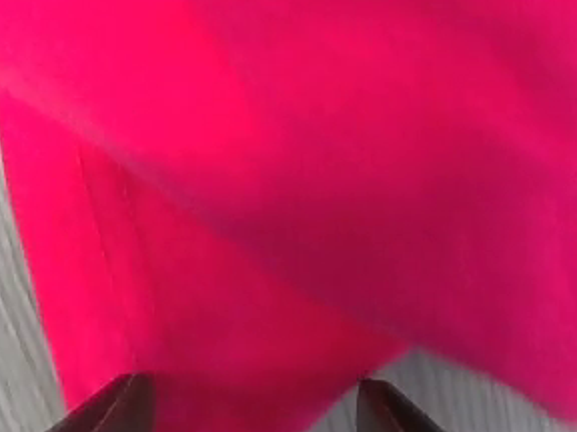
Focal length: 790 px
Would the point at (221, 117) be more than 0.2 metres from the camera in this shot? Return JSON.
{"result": false}

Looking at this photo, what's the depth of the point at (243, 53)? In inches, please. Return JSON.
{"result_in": 5.3}

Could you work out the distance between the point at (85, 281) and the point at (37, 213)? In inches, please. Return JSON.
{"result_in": 0.6}

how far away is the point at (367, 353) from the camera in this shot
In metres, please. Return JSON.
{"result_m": 0.153}

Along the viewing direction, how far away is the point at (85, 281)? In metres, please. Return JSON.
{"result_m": 0.144}

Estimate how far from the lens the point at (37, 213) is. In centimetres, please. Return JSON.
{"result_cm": 14.1}

